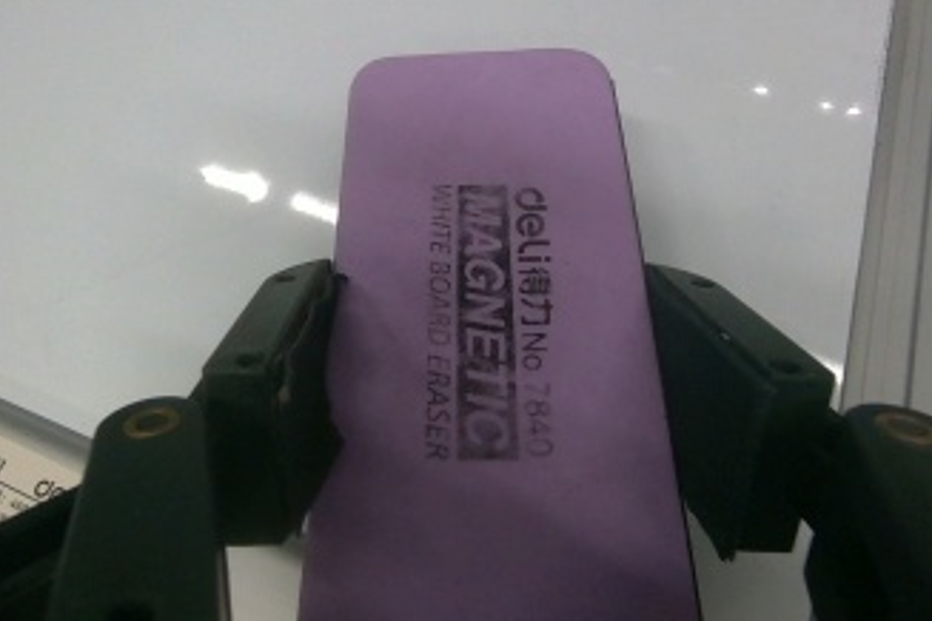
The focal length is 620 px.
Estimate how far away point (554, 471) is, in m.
0.078
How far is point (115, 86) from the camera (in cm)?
16.5
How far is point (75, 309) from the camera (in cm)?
14.1
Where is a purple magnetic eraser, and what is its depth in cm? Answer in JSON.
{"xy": [497, 514], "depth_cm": 7.7}
